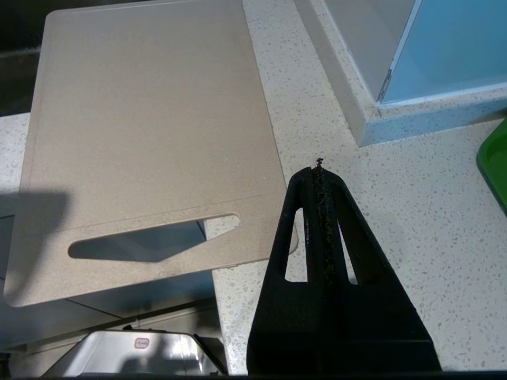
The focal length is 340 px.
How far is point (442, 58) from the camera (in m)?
0.292
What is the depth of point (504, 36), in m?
0.287
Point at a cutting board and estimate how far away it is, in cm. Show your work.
Position in the image: (150, 132)
Edge pixels: (23, 162), (268, 114)
Span in the image = sqrt((268 - 23)^2 + (162 - 114)^2) = 250 px
Physical span: about 23.9 cm
Depth = focal length * physical span / span in the image = 340 * 23.9 / 250 = 32.5 cm
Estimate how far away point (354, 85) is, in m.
0.326
